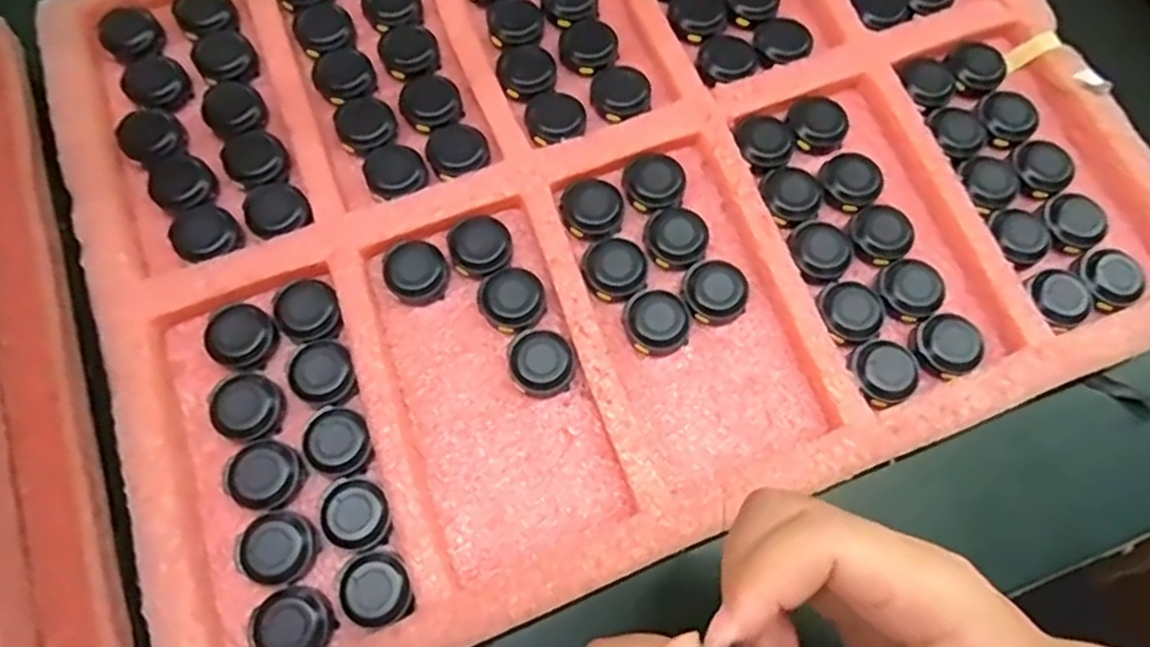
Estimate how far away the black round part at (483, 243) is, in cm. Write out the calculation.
Edges: (448, 246), (512, 246)
True size ≈ 3.1 cm
Apparent size = 512 - 448 = 64 px
Focal length ≈ 730 px
Depth = focal length · true size / apparent size = 730 · 3.1 / 64 = 35.4 cm
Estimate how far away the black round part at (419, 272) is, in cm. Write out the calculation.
Edges: (382, 272), (449, 272)
True size ≈ 3.1 cm
Apparent size = 449 - 382 = 67 px
Depth = focal length · true size / apparent size = 730 · 3.1 / 67 = 33.8 cm
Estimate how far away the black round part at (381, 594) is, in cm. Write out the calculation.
Edges: (376, 551), (376, 627)
True size ≈ 3.1 cm
Apparent size = 627 - 551 = 76 px
Depth = focal length · true size / apparent size = 730 · 3.1 / 76 = 29.8 cm
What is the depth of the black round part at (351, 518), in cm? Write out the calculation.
Edges: (355, 479), (355, 549)
True size ≈ 2.9 cm
Apparent size = 549 - 479 = 70 px
Depth = focal length · true size / apparent size = 730 · 2.9 / 70 = 30.2 cm
